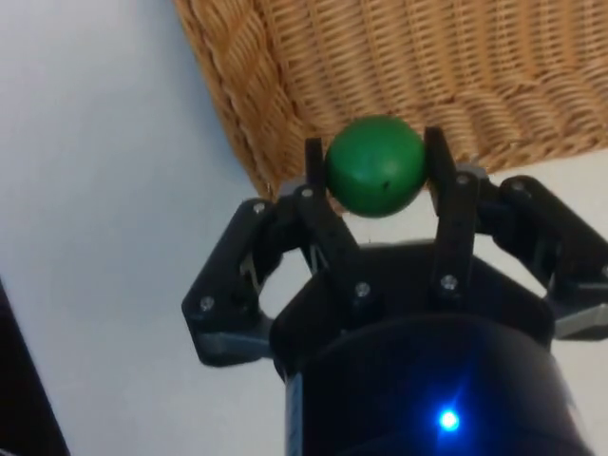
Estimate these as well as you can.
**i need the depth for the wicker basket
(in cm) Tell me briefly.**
The camera is separated from the wicker basket by 36.0 cm.

